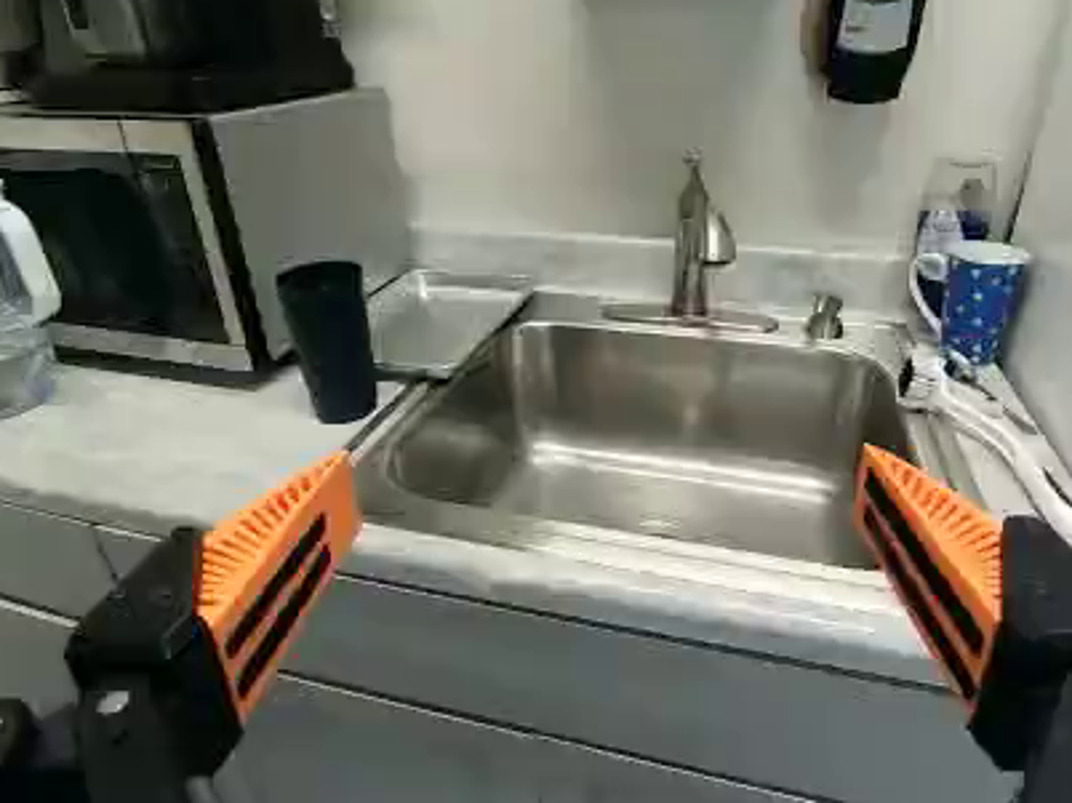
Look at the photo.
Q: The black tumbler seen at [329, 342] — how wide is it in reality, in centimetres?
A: approximately 7.1 cm
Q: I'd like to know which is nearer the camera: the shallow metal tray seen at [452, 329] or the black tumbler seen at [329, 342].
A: the black tumbler
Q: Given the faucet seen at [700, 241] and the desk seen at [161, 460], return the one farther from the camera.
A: the faucet
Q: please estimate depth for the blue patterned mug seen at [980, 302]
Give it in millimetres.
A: approximately 775 mm
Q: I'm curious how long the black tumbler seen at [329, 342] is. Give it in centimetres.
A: approximately 18.3 cm
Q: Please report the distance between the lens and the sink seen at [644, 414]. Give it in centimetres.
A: approximately 96.5 cm
